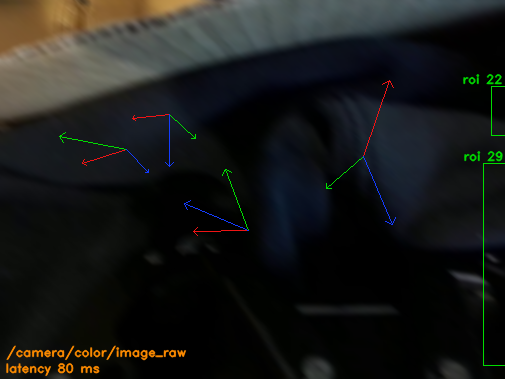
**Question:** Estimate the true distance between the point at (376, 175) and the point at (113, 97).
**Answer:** 8.7 cm

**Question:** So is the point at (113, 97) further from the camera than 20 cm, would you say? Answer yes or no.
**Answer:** no

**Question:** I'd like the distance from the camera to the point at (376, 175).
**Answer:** 11.1 cm

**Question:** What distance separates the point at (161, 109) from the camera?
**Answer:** 12.4 cm

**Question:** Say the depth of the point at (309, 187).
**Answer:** 11.4 cm

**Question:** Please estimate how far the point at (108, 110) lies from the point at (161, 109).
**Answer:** 1.9 cm

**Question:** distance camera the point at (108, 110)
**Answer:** 12.7 cm

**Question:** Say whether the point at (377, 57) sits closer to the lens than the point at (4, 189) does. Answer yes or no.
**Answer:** yes

